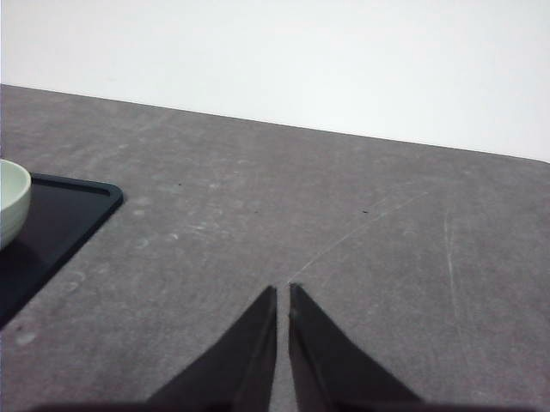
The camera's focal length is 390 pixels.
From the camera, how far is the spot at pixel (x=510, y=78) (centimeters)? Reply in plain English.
Seen from the camera, the spot at pixel (x=510, y=78) lies at a depth of 65.2 cm.
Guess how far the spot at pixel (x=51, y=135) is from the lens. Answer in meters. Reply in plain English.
The camera is separated from the spot at pixel (x=51, y=135) by 0.555 m.
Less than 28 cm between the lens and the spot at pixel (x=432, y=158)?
No.
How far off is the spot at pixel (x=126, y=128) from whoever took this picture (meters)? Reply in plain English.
Looking through the camera, the spot at pixel (x=126, y=128) is about 0.613 m away.
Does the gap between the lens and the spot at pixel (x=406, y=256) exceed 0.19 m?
Yes.
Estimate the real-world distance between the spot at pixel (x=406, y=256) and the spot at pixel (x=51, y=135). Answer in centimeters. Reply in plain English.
Going straight from the spot at pixel (x=406, y=256) to the spot at pixel (x=51, y=135) covers 50.5 cm.
